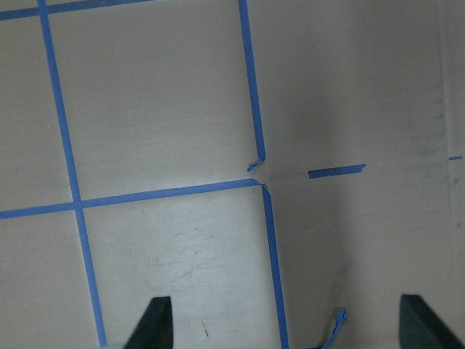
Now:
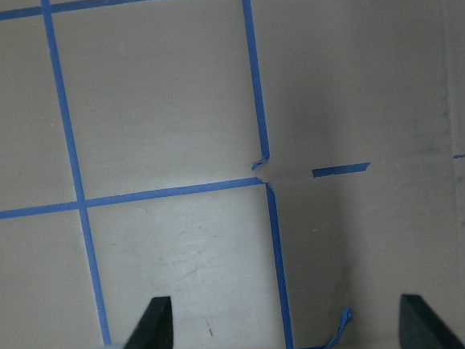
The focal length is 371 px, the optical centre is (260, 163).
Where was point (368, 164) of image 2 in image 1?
[364, 165]
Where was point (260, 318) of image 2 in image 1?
[256, 319]
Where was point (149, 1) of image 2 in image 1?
[146, 2]
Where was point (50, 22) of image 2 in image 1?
[47, 23]
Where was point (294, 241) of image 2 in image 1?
[290, 242]
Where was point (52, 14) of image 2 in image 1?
[49, 15]
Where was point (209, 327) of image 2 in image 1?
[204, 328]
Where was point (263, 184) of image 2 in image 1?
[259, 185]
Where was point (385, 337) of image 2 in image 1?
[381, 338]
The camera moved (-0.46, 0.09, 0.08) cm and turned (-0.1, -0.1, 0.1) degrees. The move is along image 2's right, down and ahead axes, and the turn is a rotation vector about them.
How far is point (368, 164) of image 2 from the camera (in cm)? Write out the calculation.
Same point in image 1: (364, 165)
Lens distortion: small
With the camera's turn undone = (364, 165) rotated by (0.1, 0.1, -0.1) degrees = (365, 164)
Shift in x = 365 - 368 = -3 px, too small to triangulate
Depth: about 47.8 cm
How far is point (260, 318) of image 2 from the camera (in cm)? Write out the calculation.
Same point in image 1: (256, 319)
Lens distortion: small
With the camera's turn undone = (256, 319) rotated by (0.1, 0.1, -0.1) degrees = (257, 318)
Shift in x = 257 - 260 = -3 px, too small to triangulate
Depth: about 49.9 cm
